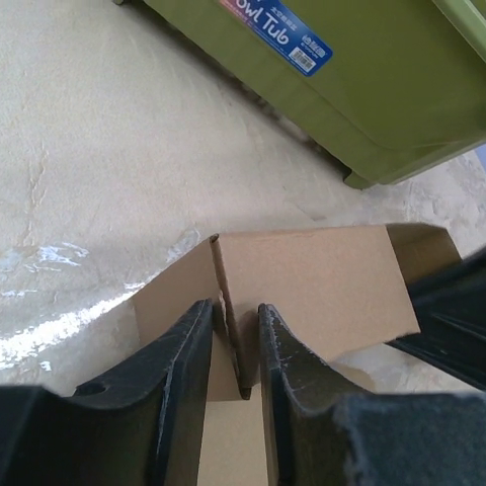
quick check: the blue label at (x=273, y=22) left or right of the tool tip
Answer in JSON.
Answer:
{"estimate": "right"}
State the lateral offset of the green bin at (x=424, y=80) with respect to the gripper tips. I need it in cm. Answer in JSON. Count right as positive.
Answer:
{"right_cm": 12.0}
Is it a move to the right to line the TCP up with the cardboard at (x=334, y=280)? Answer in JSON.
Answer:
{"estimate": true}
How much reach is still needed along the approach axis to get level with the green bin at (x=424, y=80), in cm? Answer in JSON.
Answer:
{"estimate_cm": 17.2}
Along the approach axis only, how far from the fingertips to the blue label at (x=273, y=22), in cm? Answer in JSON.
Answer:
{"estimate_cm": 20.1}
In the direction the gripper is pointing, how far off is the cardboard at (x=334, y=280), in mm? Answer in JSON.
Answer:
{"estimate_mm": 28}
